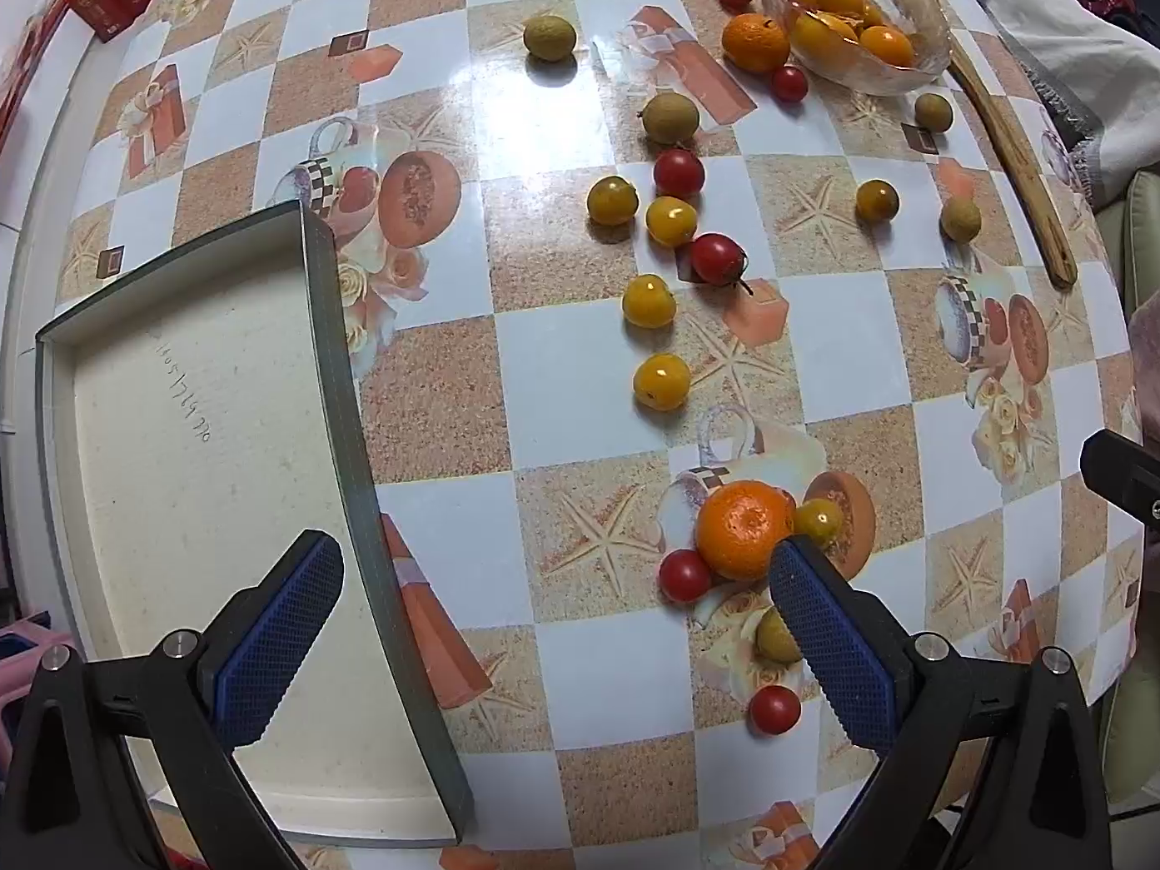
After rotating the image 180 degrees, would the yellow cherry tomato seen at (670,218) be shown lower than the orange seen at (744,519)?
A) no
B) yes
B
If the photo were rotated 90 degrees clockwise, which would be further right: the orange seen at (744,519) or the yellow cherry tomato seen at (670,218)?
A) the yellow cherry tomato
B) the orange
A
